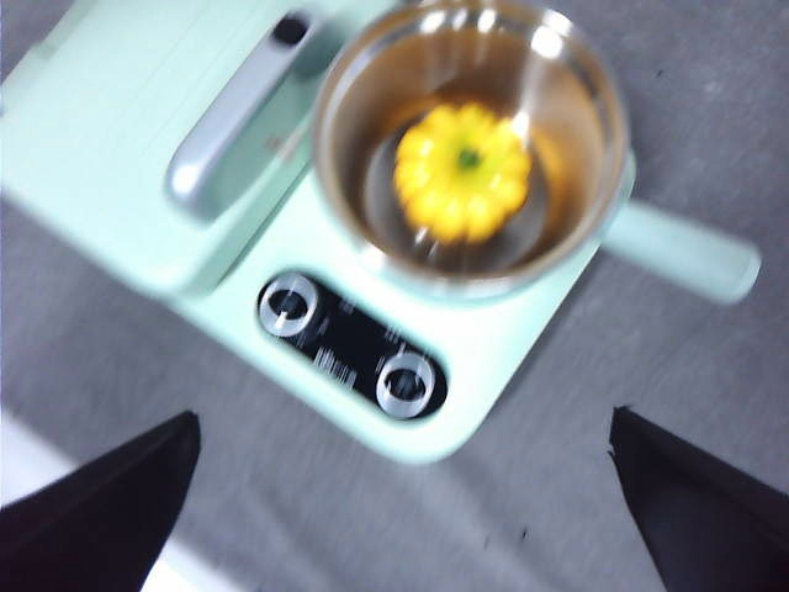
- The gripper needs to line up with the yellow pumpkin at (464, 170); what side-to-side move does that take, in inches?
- 1.3 inches to the right
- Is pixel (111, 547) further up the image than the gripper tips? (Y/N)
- N
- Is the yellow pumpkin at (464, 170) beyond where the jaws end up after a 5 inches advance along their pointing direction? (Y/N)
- Y
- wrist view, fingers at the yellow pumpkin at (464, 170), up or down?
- up
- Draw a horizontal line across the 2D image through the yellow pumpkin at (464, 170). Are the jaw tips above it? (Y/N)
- N
